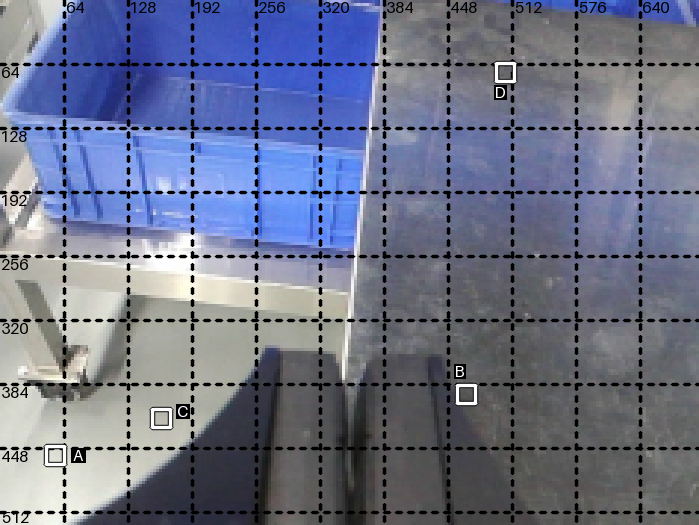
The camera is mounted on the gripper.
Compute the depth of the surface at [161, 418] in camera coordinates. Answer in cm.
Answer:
113.8 centimetres, roughly.
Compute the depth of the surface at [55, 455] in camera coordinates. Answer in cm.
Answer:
Somewhere near 108.1 centimetres.
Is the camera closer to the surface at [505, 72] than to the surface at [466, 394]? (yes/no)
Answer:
No
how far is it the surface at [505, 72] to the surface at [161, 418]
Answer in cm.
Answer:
About 88.5 centimetres.
